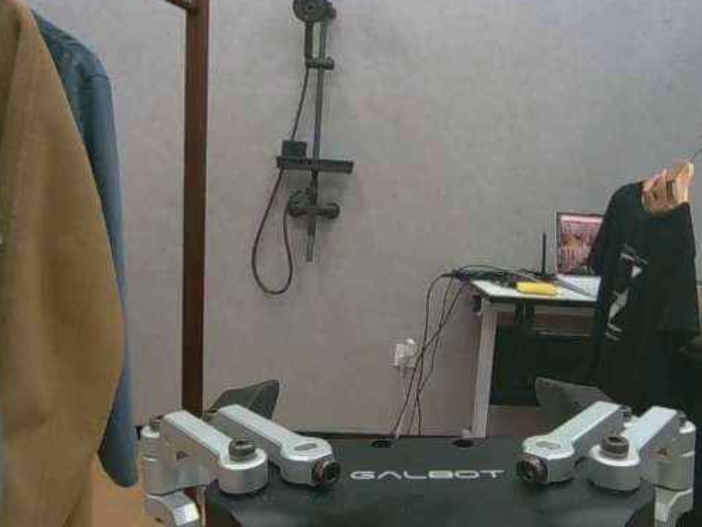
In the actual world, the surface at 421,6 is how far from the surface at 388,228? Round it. ~0.8 m.
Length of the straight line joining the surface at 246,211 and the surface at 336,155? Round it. ~0.4 m.
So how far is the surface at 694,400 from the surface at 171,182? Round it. ~1.8 m.
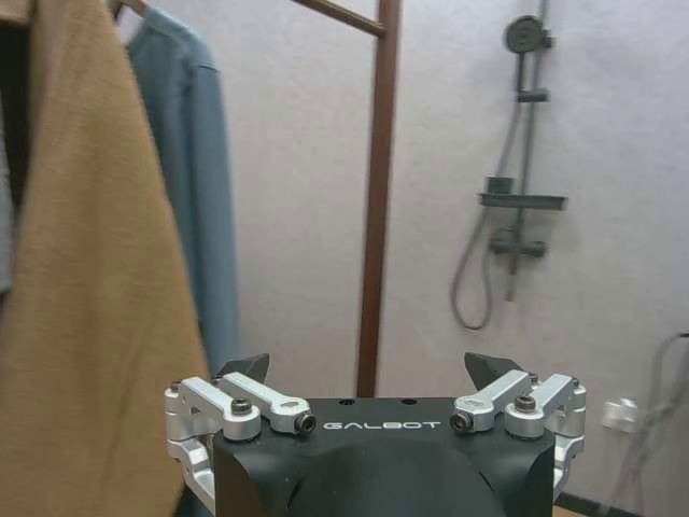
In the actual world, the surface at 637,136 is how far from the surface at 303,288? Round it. ~1.4 m.
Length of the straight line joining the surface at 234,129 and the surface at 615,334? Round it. ~1.8 m.
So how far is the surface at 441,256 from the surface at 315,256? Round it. ~0.6 m.
